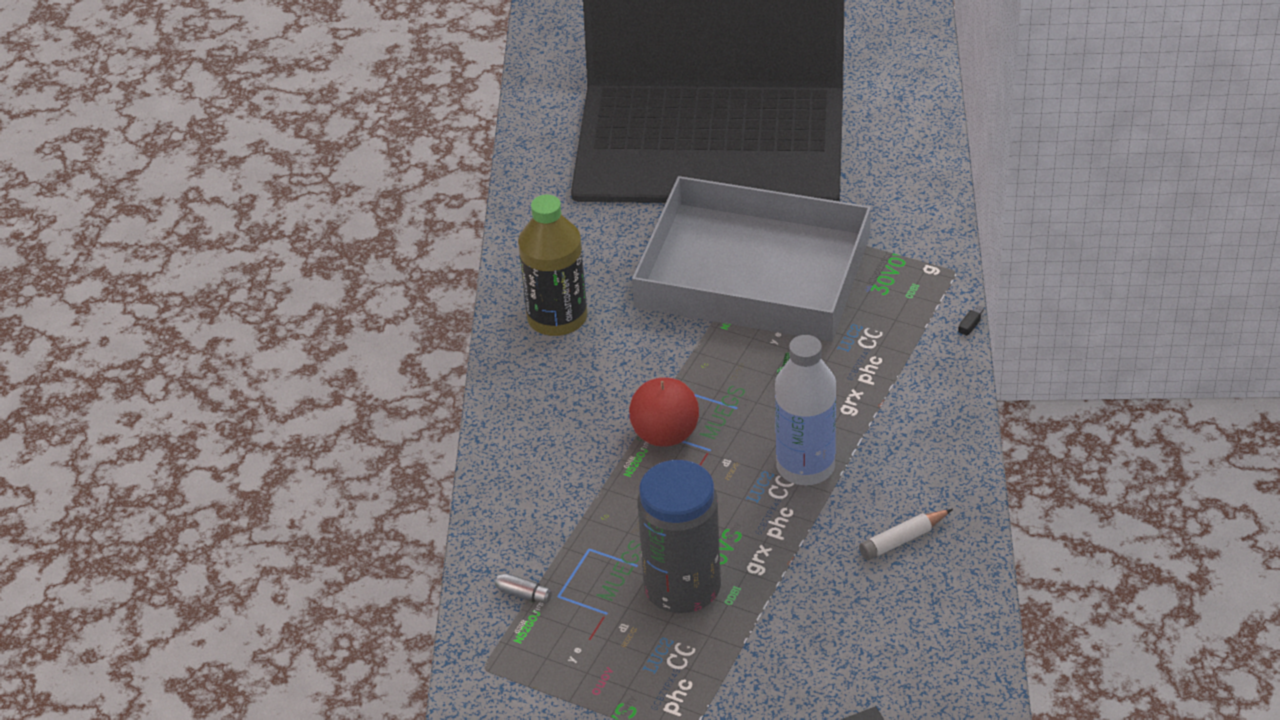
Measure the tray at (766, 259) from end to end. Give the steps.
Actual span ≈ 23.3 cm
Edges: (650, 239), (855, 275)
Span in pixels = √((855 − 650)² + (275 − 239)²) = 208 px
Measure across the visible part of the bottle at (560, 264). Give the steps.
Actual span ≈ 6.3 cm
Edges: (521, 268), (582, 262)
Span in pixels = √((582 − 521)² + (268 − 262)²) = 61 px
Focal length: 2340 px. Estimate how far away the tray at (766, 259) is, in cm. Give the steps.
Depth = focal length × actual span ÷ span in pixels = 2340 × 23.3 ÷ 208 = 262.1 cm
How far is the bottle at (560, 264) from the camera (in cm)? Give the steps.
Depth = focal length × actual span ÷ span in pixels = 2340 × 6.3 ÷ 61 = 241.7 cm
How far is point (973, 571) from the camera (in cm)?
221.2
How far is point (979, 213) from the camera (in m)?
3.619
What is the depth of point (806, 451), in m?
2.266
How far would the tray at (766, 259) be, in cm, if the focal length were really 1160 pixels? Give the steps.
Depth = focal length × actual span ÷ span in pixels = 1160 × 23.3 ÷ 208 = 129.9 cm
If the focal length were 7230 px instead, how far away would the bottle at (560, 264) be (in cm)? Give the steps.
Depth = focal length × actual span ÷ span in pixels = 7230 × 6.3 ÷ 61 = 746.7 cm
